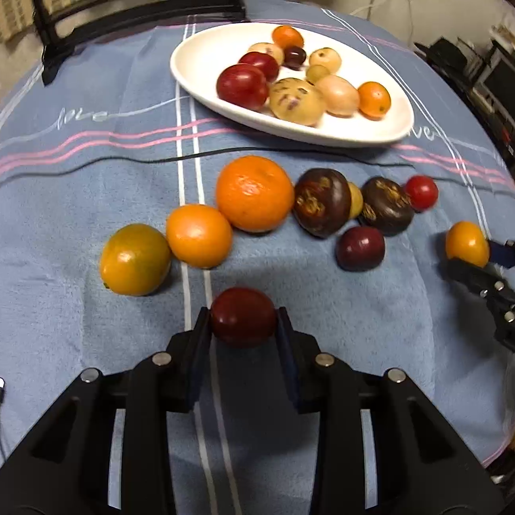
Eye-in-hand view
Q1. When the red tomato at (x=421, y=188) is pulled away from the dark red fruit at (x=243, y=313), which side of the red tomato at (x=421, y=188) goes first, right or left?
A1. right

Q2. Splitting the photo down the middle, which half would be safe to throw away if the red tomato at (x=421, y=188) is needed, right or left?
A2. left

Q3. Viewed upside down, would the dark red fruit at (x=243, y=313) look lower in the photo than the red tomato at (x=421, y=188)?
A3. no

